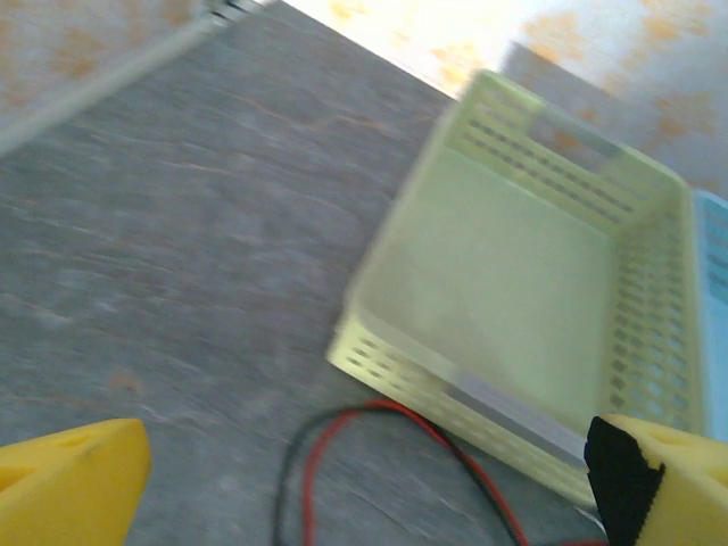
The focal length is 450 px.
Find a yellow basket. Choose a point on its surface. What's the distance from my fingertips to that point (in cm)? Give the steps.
Where the fingertips would meet: at (364, 439), depth ≈ 9.4 cm
Yellow basket: at (521, 306), depth ≈ 35.8 cm
Forward = object depth - fingertip depth = 35.8 - 9.4 = 26.4 cm
Right of the fingertips ≈ 12.9 cm
Down from the fingertips ≈ -0.9 cm
Straight-line distance = √(forward² + right² + down²) = √(26.4² + 12.9² + (-0.9)²) = 29.4 cm
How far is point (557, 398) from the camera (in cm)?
32.1
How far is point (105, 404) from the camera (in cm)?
23.9
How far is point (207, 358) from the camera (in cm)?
26.8
